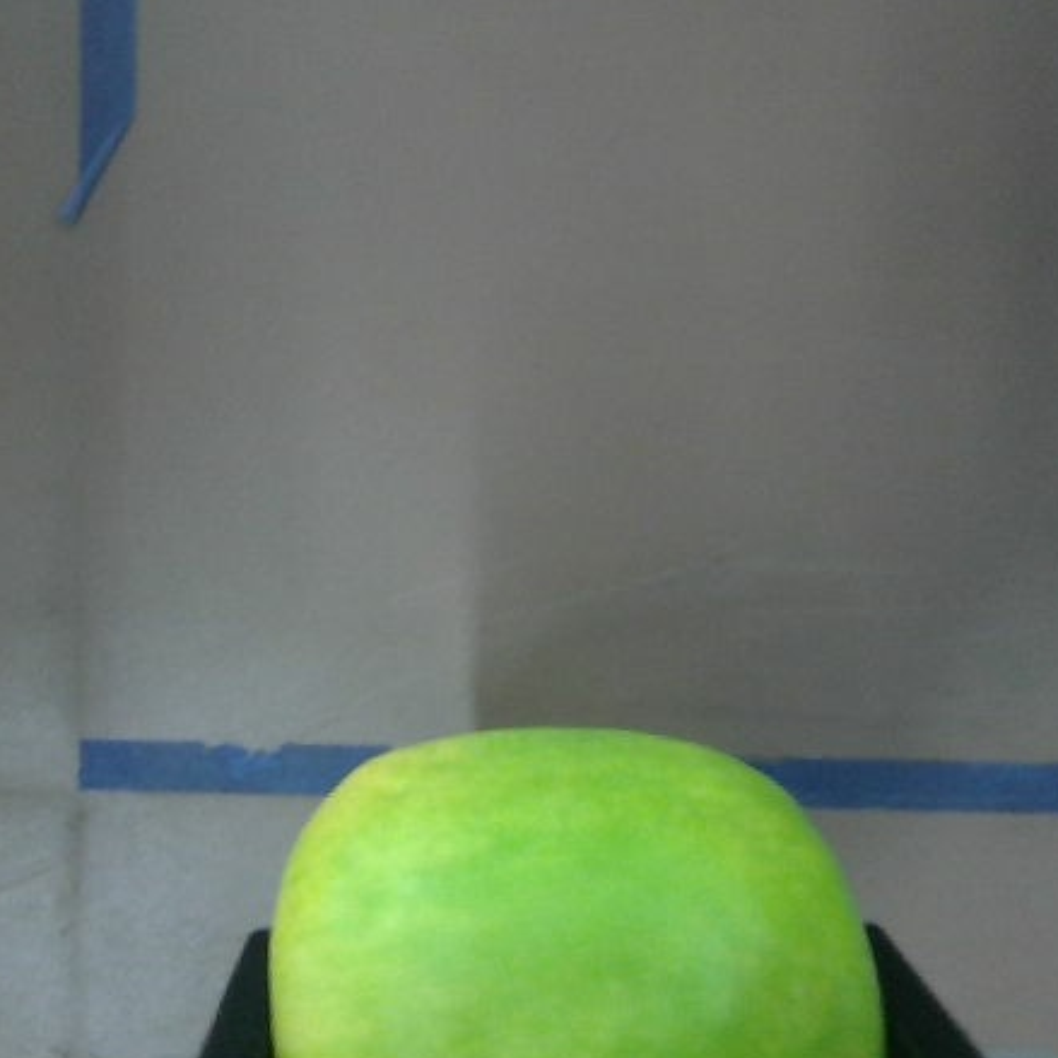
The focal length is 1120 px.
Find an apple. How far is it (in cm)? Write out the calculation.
Location: (557, 938)
Opposite edges: (273, 938), (863, 938)
Apparent size = 863 - 273 = 590 px
True size: about 7.2 cm
Distance from the camera = focal length * true size / apparent size = 1120 * 7.2 / 590 = 13.7 cm
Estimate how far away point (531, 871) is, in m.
0.13
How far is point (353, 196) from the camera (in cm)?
19.7
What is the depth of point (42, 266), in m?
0.20
